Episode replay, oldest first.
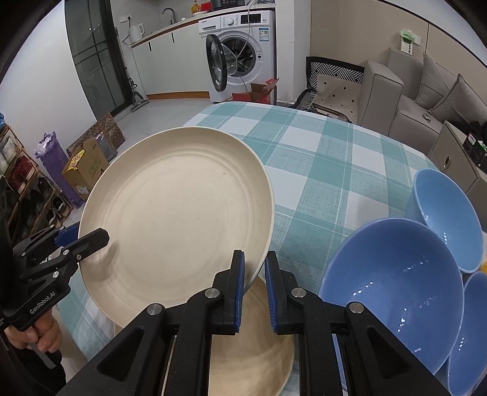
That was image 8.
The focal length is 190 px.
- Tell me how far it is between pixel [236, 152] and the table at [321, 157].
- Straight line: 0.224 meters.
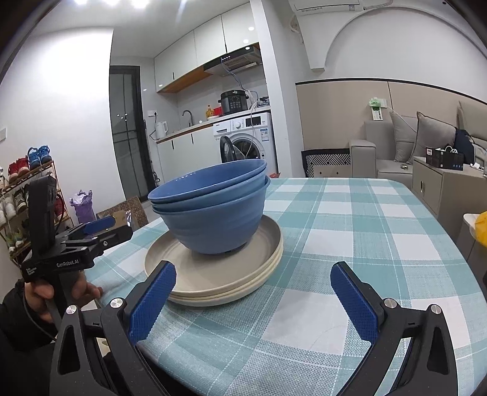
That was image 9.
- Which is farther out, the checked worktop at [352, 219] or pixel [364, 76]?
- That's pixel [364, 76].
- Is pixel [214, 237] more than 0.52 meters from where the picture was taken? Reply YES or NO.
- NO.
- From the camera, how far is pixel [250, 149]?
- I'd say 1.696 meters.
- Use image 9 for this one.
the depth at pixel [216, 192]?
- Somewhere near 0.181 meters.
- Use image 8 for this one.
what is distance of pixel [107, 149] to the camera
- 1.208 meters, roughly.
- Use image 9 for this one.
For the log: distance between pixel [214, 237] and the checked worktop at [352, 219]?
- Around 0.266 meters, point to point.
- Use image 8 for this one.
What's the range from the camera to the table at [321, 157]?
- It's roughly 0.329 meters from the lens.
